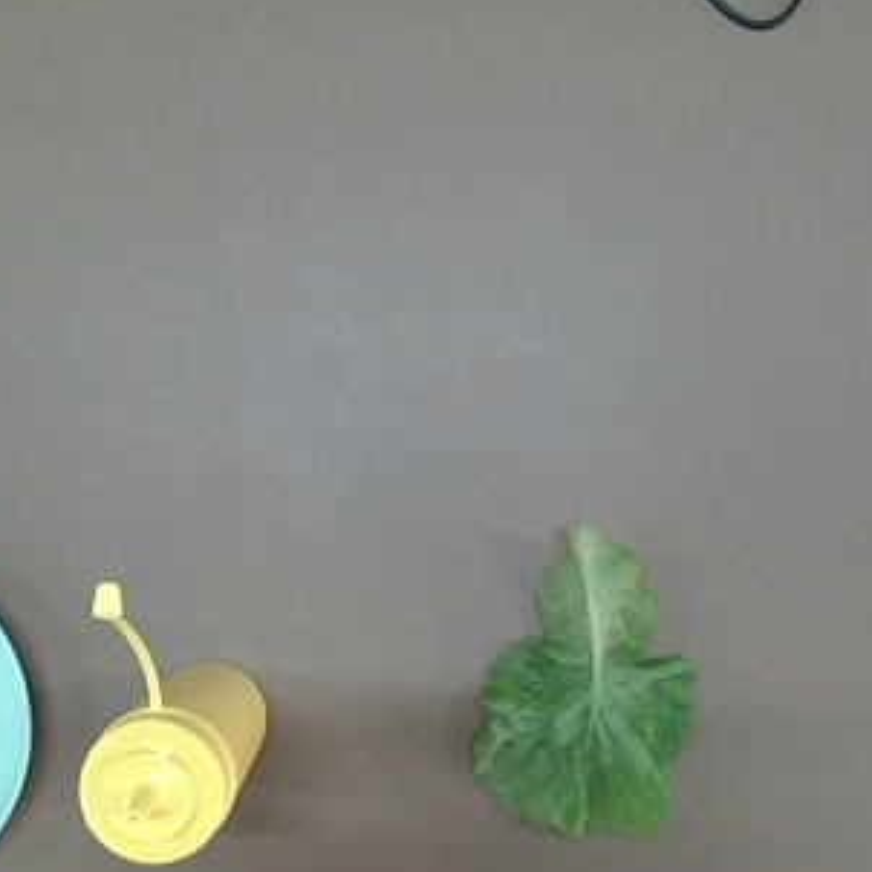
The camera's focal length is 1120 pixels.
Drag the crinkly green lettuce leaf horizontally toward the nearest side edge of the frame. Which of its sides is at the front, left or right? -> right
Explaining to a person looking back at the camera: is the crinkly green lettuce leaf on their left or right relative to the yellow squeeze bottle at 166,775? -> left
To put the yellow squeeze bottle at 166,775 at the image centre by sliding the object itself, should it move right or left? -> right
